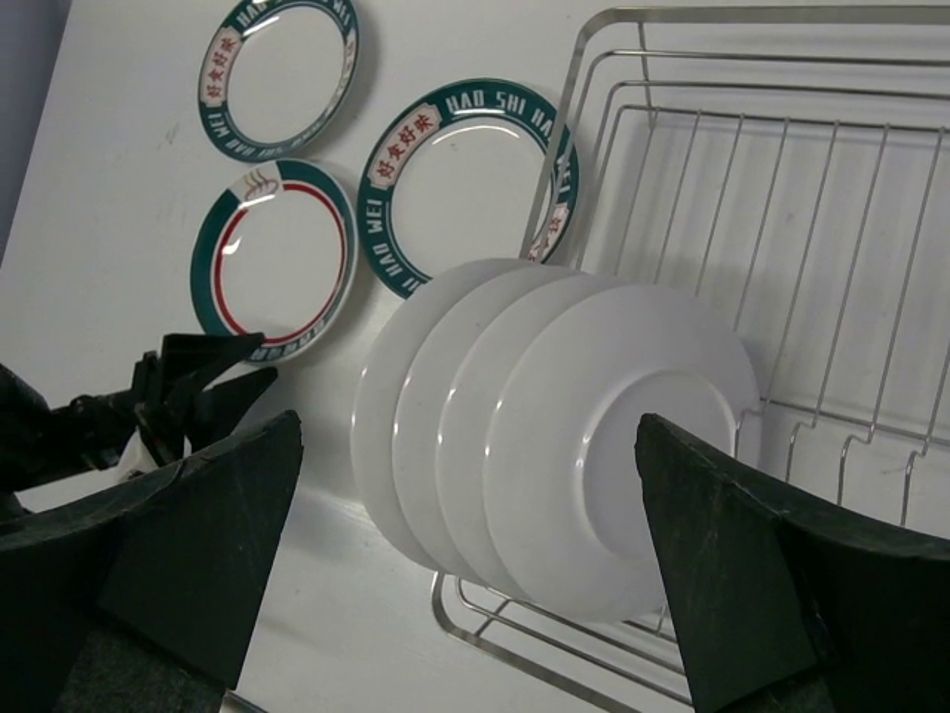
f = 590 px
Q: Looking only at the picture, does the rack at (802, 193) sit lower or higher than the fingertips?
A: Higher.
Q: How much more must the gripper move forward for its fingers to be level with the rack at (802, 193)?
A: 10.4 in.
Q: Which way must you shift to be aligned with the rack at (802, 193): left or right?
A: Right.
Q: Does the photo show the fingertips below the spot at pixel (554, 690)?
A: No.
